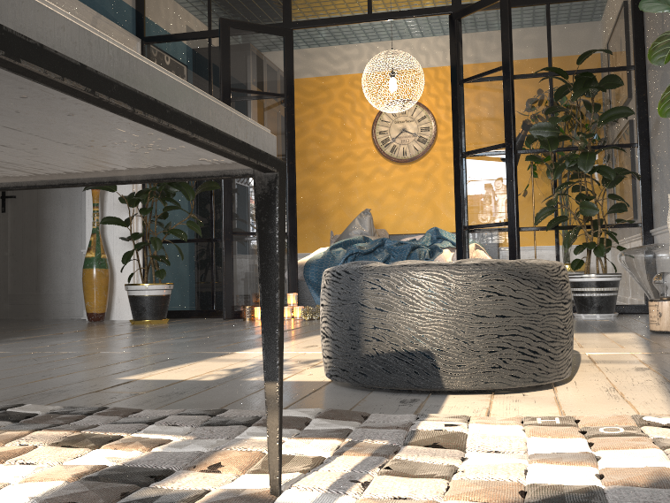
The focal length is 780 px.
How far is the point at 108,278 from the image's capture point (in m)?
6.20

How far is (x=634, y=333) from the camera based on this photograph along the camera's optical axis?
3.87 meters

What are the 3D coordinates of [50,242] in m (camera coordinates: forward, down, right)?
(6.98, -0.08, -2.54)

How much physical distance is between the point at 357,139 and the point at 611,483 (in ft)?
26.1

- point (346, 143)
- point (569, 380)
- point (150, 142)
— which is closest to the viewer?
point (150, 142)

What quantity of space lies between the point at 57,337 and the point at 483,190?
3088 mm

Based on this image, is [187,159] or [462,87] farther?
[462,87]

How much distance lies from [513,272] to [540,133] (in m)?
3.37

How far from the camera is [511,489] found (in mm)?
1052

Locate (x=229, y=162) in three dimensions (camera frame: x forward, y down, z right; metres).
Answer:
(0.99, -0.11, -0.13)

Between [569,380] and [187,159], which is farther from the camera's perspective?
[569,380]

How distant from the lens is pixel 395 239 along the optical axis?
28.3ft

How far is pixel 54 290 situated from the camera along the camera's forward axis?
274 inches

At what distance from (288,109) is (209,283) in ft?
5.09

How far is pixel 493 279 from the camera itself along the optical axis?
1.99 metres

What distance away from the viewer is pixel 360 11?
20.2 feet

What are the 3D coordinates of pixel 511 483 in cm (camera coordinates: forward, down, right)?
(108, 32, 24)

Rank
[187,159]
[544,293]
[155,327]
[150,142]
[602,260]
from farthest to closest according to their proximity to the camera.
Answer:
[602,260]
[155,327]
[544,293]
[187,159]
[150,142]

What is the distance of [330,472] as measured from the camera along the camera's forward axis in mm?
1142

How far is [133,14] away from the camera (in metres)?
6.55

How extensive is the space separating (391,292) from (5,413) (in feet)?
3.12

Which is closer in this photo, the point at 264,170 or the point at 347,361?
the point at 264,170

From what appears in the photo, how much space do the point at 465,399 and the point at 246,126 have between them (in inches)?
47.7
